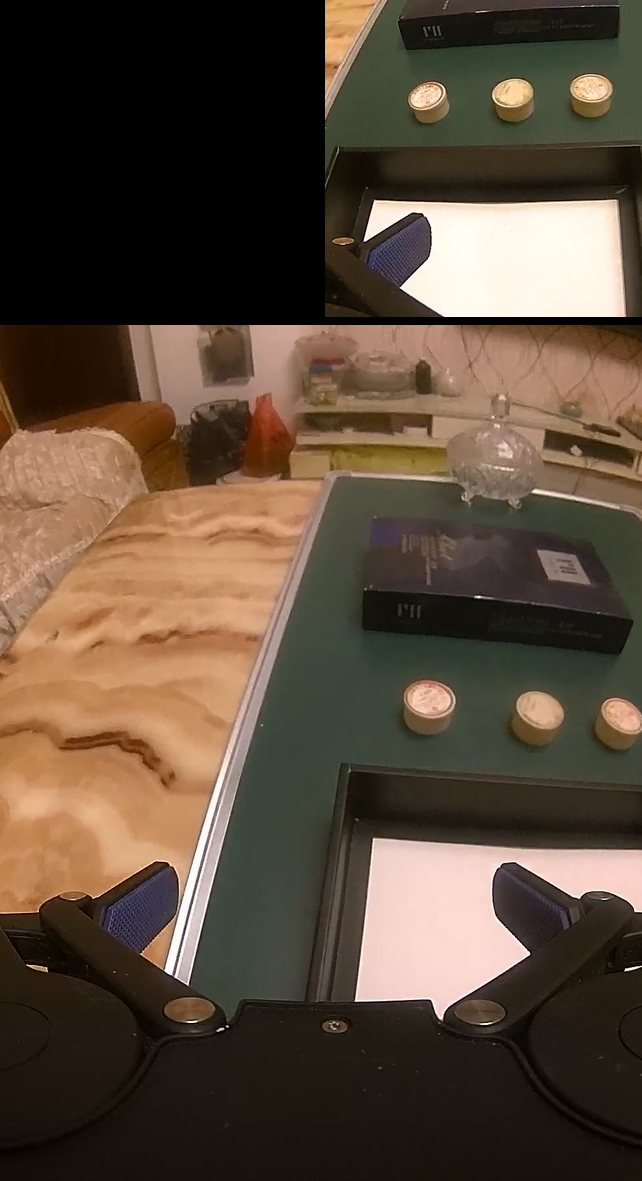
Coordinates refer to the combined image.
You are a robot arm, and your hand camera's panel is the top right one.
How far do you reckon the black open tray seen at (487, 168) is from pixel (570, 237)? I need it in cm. My estimate is 8.8 centimetres.
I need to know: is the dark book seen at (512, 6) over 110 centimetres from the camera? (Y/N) N.
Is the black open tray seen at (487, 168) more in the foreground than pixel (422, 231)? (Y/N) N.
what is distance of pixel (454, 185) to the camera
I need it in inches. I'd say 14.3 inches.
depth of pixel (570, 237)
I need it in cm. About 32.2 centimetres from the camera.
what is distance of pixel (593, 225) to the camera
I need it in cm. That's 32.4 centimetres.
